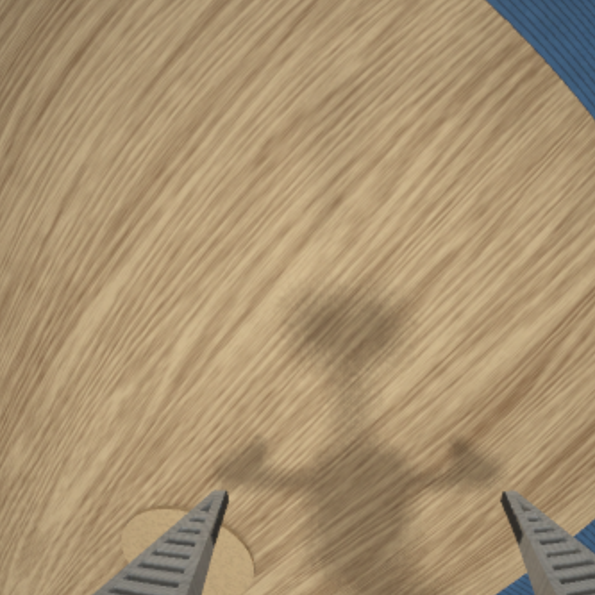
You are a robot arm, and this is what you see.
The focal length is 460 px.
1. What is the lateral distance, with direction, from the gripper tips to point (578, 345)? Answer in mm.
right 133 mm
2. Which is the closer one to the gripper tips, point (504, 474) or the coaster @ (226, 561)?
point (504, 474)
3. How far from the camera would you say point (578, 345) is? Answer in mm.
257 mm
